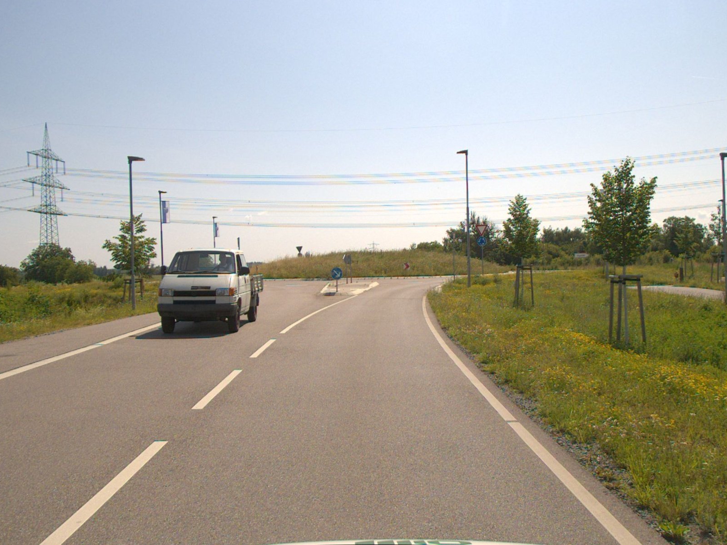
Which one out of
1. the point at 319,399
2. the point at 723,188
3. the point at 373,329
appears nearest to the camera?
the point at 319,399

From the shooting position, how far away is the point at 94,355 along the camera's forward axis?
513 inches

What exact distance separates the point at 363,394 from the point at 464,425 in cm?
202

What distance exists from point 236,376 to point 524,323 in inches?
320

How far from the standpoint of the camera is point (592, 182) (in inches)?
631

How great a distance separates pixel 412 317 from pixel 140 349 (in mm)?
9657

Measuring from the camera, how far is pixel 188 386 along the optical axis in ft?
30.8

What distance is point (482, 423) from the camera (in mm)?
7161

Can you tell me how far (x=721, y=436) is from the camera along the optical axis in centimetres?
633

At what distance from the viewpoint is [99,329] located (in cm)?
1862

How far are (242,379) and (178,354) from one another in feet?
11.6

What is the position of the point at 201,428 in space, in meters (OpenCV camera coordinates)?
(-1.54, 1.41, 7.02)

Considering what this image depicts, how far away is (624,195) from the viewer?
15.6m

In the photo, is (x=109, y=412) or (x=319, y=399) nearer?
(x=109, y=412)

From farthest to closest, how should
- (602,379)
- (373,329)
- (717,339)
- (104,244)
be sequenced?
(104,244), (373,329), (717,339), (602,379)

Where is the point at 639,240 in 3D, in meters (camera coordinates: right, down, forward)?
(6.01, -0.66, 15.89)

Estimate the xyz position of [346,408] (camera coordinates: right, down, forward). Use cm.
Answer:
(-19, 141, 794)

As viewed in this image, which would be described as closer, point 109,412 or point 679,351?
point 109,412

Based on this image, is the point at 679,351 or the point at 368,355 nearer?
the point at 368,355

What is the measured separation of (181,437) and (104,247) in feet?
84.5

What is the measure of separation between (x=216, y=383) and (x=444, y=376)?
3083 mm

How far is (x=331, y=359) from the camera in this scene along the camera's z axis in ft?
40.1

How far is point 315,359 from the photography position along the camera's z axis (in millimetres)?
12067
